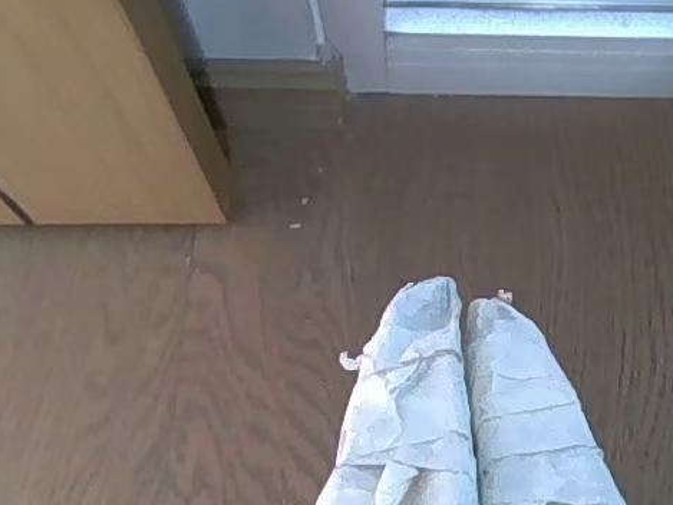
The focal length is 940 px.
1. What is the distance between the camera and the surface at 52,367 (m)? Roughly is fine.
approximately 0.71 m
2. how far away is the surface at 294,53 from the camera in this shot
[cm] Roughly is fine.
approximately 72 cm
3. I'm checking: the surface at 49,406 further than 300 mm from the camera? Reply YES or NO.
YES
